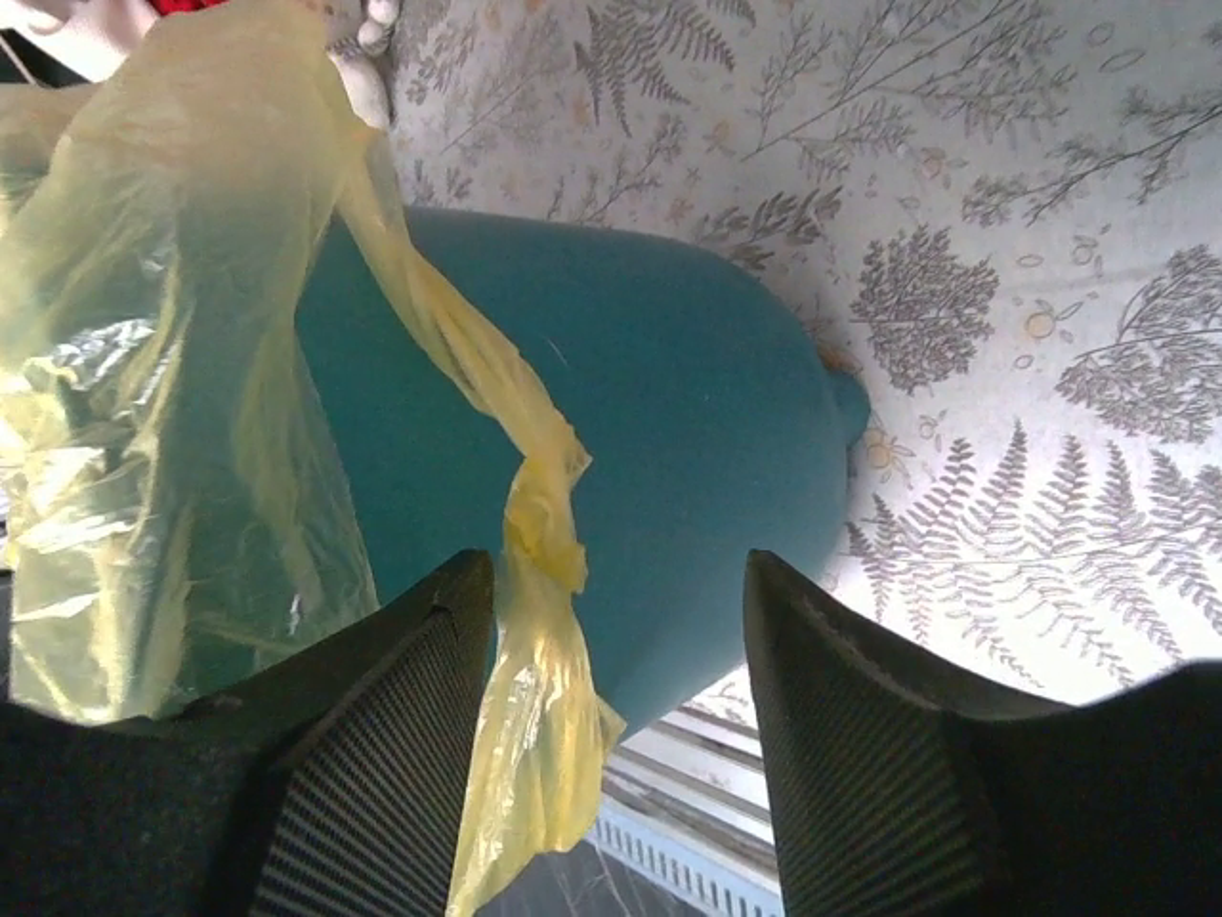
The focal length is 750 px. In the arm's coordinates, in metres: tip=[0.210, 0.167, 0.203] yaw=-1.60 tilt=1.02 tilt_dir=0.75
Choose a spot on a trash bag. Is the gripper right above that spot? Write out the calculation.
Trash bag: pixel (188, 549)
Spot straight below the gripper: (1010, 438)
Offset right in the image ≈ -0.023 m
Offset up in the image ≈ 0.013 m (measured parallel to the ground, though from here the point appears below the landing spot)
Image right, in the arm's axes = (cos(yaw), sin(yaw)) = (cos(-1.60), sin(-1.60)) = (-0.029, -1.000)
Image up, in the arm's axes = (-sin(yaw), cos(yaw)) = (1.000, -0.029)
Move = offset right * image right + offset up * image up = -0.023 * (-0.029, -1.000) + 0.013 * (1.000, -0.029) = (0.014, 0.023) m
Target = tip + move = (0.210, 0.167) + (0.014, 0.023) = (0.224, 0.190) m
Length of the move = sqrt(0.014^2 + 0.023^2) = 0.027 m
Lined up (within 0.02 m)? 0.027 >= 0.02, so no
